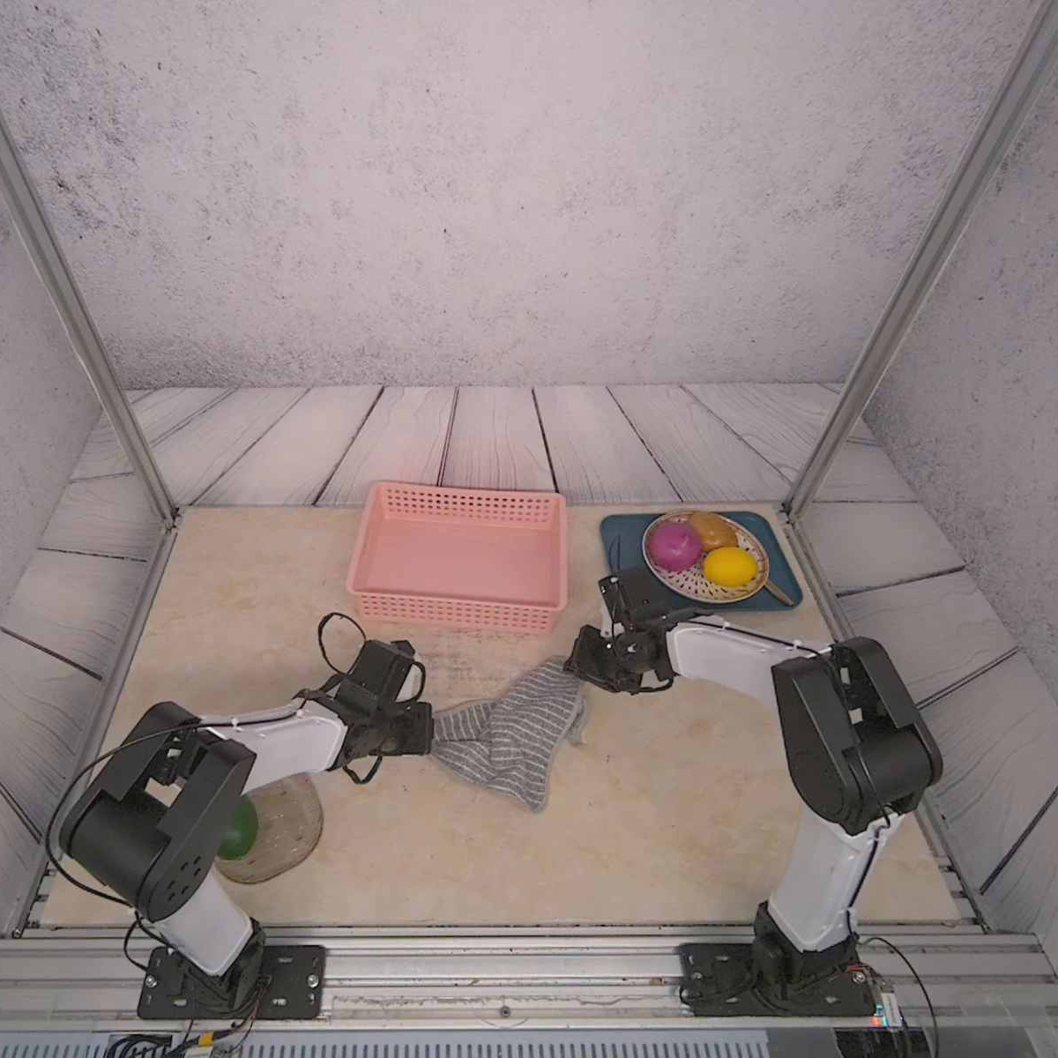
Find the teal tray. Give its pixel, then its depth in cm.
(622, 535), 117.6 cm
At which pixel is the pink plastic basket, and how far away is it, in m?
(494, 545), 1.180 m
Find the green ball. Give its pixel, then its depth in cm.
(235, 841), 80.2 cm
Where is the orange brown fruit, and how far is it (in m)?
(713, 531), 1.115 m
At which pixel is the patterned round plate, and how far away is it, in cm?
(704, 591), 109.5 cm
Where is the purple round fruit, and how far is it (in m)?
(672, 544), 1.089 m
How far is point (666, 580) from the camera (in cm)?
108.7
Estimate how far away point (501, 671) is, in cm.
101.2
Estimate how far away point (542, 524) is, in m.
1.193
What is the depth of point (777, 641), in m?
0.599
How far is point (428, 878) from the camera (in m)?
0.825
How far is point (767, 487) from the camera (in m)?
1.249
